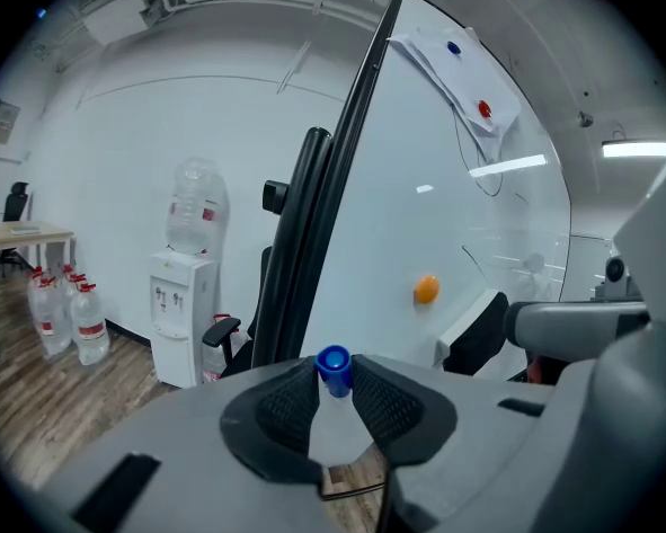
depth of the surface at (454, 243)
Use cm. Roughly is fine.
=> 17
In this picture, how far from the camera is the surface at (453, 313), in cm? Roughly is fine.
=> 18
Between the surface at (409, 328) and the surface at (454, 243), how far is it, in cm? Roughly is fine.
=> 11
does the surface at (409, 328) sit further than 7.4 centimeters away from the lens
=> yes
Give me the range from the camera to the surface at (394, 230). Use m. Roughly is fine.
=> 0.15
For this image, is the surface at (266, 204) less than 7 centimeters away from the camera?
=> no
